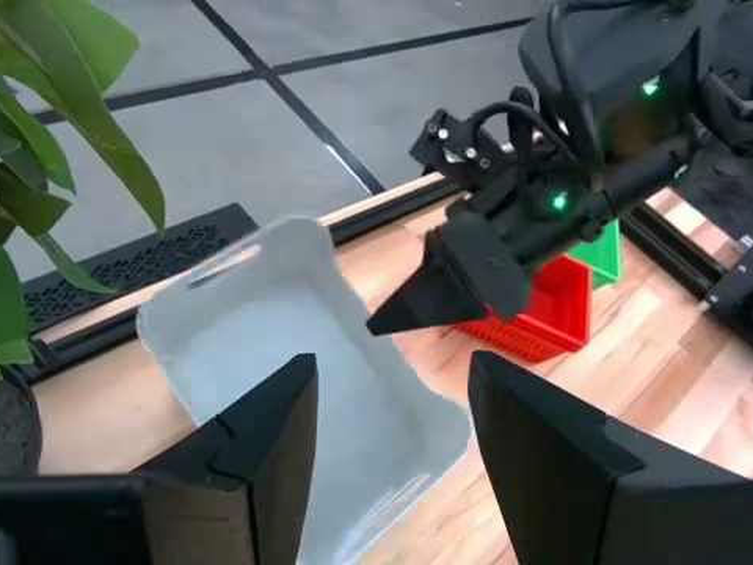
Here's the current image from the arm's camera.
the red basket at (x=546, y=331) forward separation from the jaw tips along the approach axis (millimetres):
350
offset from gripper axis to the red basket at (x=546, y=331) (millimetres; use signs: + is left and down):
(-182, 151)
